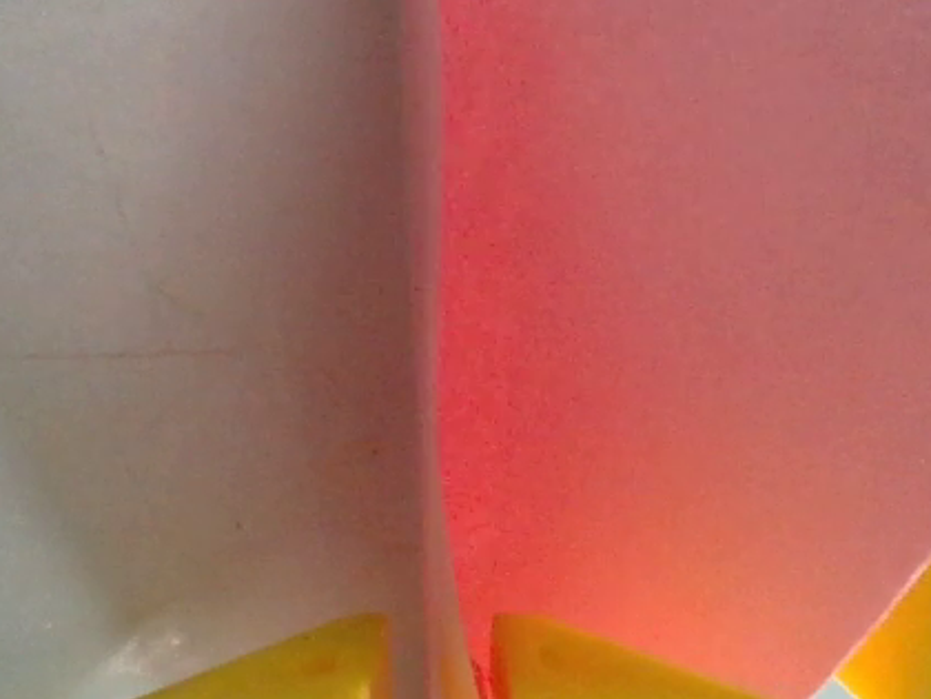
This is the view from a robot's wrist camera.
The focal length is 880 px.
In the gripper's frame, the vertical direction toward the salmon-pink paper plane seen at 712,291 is up.
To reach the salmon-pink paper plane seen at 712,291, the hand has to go right.
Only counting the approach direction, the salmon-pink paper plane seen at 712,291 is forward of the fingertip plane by 40 millimetres.
